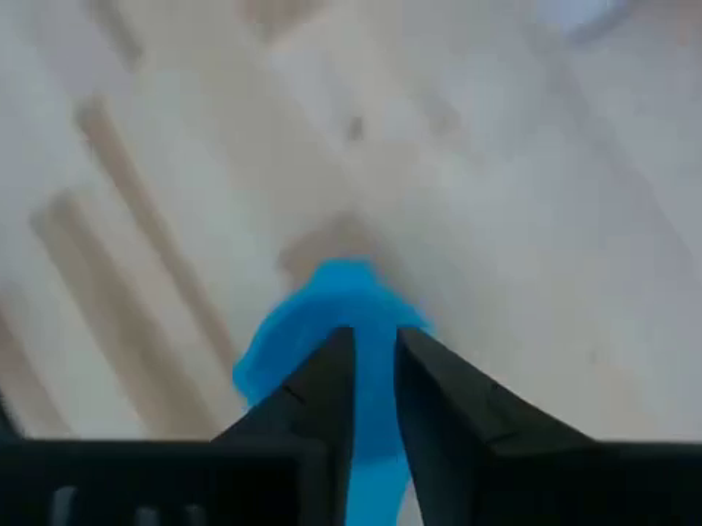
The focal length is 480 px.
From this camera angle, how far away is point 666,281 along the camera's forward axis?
180 millimetres

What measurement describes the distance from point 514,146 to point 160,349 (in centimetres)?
16.8

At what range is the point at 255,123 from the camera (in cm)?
19.5

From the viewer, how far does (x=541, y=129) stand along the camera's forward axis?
0.601 ft

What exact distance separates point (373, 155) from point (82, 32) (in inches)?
5.49

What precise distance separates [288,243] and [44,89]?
0.429 ft

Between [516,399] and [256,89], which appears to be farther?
[256,89]

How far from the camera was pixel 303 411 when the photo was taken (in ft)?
0.21

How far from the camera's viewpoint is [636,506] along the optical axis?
0.04 meters

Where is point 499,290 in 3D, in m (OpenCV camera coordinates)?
(0.057, 0.011, 0.187)

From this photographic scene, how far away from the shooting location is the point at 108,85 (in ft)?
0.66

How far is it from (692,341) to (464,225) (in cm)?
9.4

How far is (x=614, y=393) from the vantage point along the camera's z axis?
183 millimetres

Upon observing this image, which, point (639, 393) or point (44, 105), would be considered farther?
point (44, 105)

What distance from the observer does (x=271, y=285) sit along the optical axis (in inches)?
7.72

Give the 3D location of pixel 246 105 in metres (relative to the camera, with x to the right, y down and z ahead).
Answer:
(-0.044, -0.065, 0.195)

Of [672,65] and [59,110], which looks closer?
[672,65]
